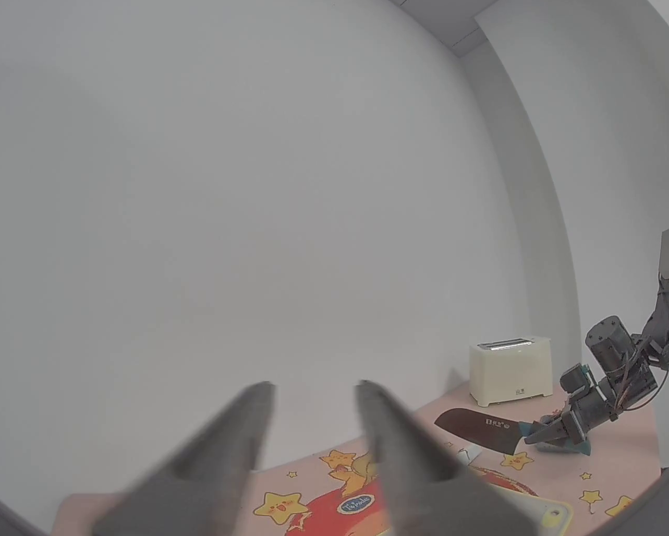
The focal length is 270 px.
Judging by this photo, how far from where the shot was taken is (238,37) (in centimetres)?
56.4

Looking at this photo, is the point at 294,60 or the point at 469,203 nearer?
the point at 294,60

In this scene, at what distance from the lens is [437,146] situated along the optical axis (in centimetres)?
109.5

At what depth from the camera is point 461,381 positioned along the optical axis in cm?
89.7

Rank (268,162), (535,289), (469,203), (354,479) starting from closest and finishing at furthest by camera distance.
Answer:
(354,479) → (268,162) → (469,203) → (535,289)

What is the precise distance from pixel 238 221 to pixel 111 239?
0.233 meters

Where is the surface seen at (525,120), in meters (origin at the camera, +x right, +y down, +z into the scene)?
(1.321, -0.963, 1.491)

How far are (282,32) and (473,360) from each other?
3.825ft

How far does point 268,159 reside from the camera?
0.567 meters

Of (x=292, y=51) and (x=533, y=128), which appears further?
(x=533, y=128)

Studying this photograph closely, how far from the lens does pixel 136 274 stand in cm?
37.8

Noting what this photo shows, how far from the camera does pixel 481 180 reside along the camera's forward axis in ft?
4.443

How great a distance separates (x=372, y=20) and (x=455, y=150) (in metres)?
0.794

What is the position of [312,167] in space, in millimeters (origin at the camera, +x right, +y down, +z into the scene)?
(-52, -245, 642)

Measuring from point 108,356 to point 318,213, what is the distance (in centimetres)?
50.8

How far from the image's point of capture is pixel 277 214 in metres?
0.561

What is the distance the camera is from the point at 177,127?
445mm

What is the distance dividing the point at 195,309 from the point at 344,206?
0.433 m

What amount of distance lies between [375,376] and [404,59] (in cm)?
143.4

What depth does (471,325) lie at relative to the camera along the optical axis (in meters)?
0.992

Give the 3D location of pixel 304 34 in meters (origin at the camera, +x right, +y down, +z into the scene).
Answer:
(-0.084, -0.784, 0.727)

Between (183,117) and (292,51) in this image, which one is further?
(292,51)

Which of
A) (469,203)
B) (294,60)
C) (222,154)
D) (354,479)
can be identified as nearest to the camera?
(354,479)
